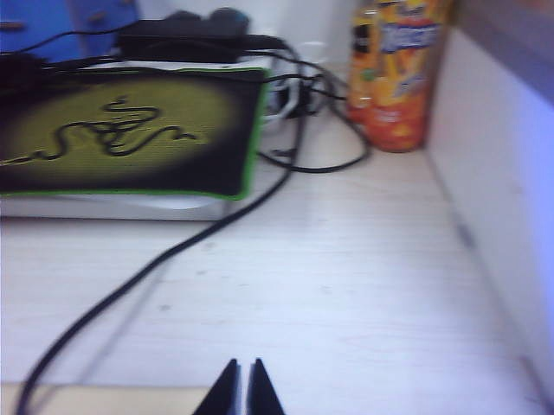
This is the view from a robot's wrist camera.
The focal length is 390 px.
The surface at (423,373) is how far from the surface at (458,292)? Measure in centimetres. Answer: Around 8 centimetres
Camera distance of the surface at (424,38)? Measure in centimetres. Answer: Around 38 centimetres
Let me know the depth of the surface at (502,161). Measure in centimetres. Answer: Around 29 centimetres
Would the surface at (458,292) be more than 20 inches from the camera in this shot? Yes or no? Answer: No
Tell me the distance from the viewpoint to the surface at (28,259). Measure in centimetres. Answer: Around 31 centimetres
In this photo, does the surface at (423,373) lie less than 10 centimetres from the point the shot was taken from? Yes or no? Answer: No
